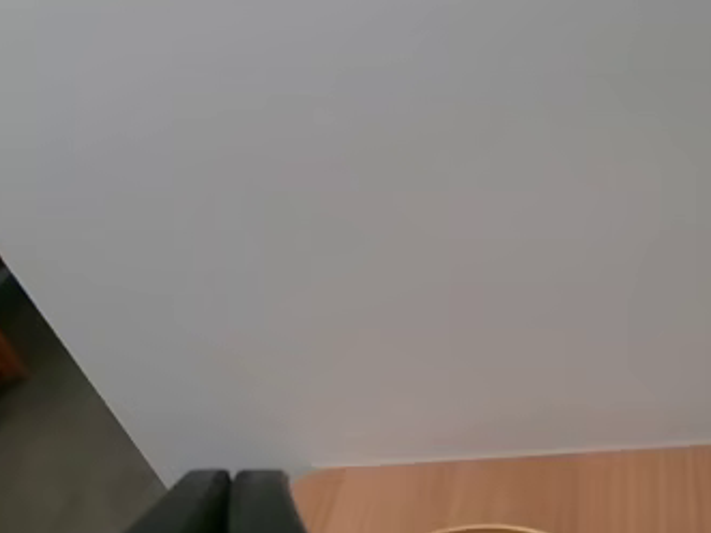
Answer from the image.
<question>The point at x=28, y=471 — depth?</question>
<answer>around 205.2cm</answer>
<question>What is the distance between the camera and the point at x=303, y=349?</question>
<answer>around 55.0cm</answer>
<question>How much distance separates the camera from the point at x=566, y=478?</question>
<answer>around 53.1cm</answer>
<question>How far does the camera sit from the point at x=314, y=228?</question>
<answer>around 48.6cm</answer>
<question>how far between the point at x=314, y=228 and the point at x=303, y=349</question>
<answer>around 10.0cm</answer>
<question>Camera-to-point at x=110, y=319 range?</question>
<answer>around 57.3cm</answer>
